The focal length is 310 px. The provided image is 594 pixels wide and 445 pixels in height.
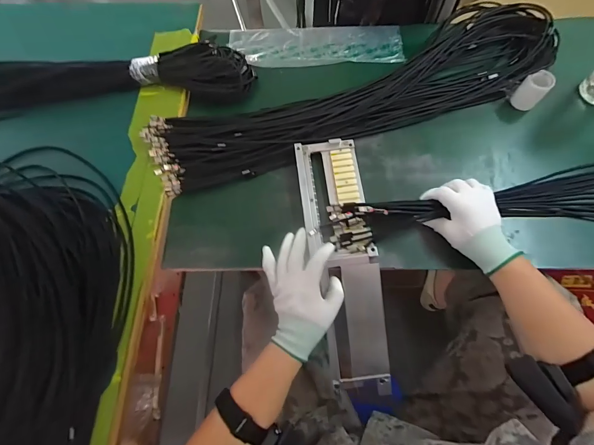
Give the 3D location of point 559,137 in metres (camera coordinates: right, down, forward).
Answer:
(0.489, -0.159, 0.577)

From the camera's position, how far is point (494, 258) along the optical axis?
0.409 m

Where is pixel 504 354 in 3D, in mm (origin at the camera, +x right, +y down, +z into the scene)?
(286, 182, 425)

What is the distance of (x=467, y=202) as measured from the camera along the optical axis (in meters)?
0.432

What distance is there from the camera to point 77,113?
2.028 ft

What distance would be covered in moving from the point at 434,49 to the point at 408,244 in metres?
0.367

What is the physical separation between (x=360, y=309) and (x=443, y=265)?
13.8cm

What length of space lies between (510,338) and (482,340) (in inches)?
1.36

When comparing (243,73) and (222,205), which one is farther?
(243,73)

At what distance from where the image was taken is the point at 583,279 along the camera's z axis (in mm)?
650

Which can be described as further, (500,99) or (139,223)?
(500,99)

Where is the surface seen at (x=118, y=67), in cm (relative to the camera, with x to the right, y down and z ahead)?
(-36.8, -31.9, 63.7)

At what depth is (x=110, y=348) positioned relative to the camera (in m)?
0.422

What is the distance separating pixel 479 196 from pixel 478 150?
0.126 metres

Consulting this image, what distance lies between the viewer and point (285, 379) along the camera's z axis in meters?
0.416

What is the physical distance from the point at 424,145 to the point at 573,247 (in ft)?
1.021

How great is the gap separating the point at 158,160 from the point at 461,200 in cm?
46.8

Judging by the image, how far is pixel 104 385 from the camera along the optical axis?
40.6 cm

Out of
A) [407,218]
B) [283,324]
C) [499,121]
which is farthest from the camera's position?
[499,121]

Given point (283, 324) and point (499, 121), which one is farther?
point (499, 121)

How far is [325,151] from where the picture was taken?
51.7cm

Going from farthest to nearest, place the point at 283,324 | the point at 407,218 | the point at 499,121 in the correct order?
1. the point at 499,121
2. the point at 407,218
3. the point at 283,324

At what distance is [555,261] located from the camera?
1.846 feet
